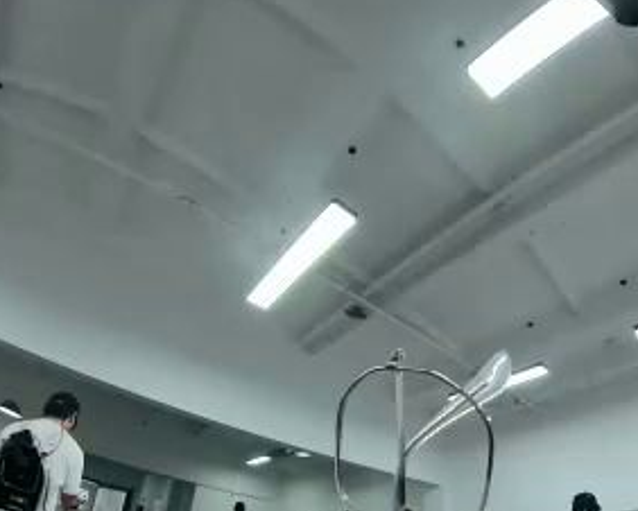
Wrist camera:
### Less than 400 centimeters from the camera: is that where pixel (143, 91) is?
yes

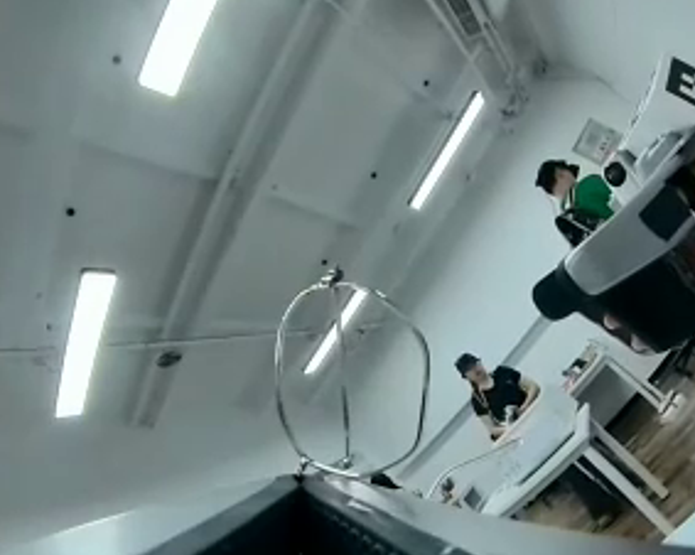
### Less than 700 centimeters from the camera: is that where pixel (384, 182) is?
yes

